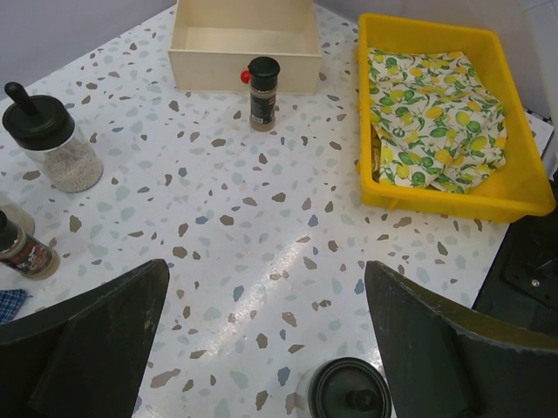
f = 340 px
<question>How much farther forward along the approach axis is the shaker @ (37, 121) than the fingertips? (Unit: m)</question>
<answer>About 0.232 m, forward only.</answer>
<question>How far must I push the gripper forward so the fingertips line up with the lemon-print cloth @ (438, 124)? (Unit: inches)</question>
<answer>Still 13.2 in.</answer>
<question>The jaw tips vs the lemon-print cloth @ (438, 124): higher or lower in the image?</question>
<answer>The jaw tips are lower in the image.</answer>
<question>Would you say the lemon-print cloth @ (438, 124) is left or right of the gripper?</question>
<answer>Confirmed: right.</answer>
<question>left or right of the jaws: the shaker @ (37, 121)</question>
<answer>Left for the shaker @ (37, 121).</answer>
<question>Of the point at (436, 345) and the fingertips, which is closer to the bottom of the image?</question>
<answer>The point at (436, 345) is nearer the bottom of the image than the fingertips.</answer>
